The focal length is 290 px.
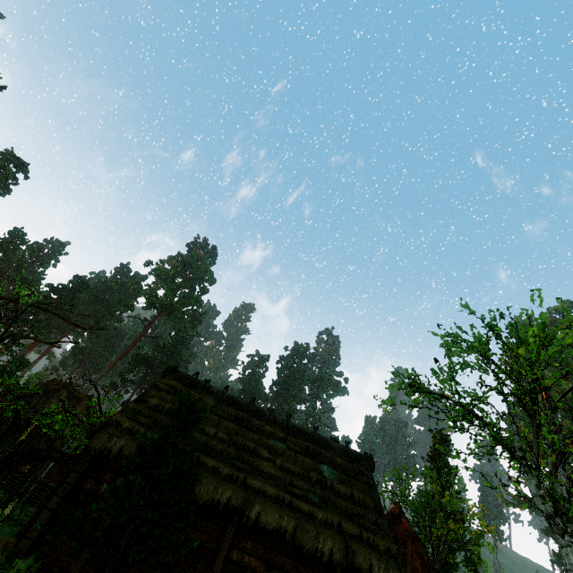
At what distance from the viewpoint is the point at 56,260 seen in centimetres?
6462

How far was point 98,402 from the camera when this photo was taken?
62.5 inches

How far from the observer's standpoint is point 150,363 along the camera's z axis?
63125mm

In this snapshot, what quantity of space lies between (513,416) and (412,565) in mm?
15684

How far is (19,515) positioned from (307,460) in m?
12.1

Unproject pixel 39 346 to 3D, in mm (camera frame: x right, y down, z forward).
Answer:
(-56445, 13830, 65562)

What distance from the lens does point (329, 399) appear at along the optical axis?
77.2m

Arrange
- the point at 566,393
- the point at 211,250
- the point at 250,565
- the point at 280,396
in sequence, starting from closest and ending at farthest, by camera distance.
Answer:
the point at 250,565, the point at 566,393, the point at 280,396, the point at 211,250

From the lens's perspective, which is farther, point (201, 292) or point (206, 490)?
point (201, 292)

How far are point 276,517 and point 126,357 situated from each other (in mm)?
77318

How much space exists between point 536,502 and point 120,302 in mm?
74483

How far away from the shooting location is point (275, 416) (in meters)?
16.0

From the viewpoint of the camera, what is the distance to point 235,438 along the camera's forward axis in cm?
1320

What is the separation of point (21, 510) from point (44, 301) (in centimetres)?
5125

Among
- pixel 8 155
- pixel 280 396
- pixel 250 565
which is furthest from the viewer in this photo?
pixel 280 396

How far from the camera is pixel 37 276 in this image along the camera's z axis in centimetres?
6291

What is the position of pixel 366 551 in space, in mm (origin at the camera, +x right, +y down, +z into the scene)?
(2932, 9714, 10484)

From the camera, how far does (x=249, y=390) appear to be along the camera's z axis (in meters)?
72.5

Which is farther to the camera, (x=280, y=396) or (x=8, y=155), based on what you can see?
(x=280, y=396)

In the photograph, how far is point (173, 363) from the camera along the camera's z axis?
6644 cm

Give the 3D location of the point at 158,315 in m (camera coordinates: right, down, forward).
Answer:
(-30.47, 6.90, 67.94)

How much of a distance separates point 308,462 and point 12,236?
70.2 metres
